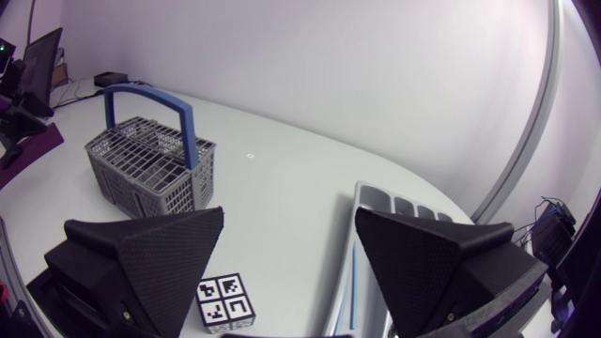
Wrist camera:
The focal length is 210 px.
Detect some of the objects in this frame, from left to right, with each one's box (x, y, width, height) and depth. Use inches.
1. gray cutlery basket: [85, 84, 131, 134]; 10.1 in
2. black and white marker cube: [196, 273, 59, 60]; 7.4 in
3. gray cutlery tray: [323, 181, 130, 157]; 10.2 in

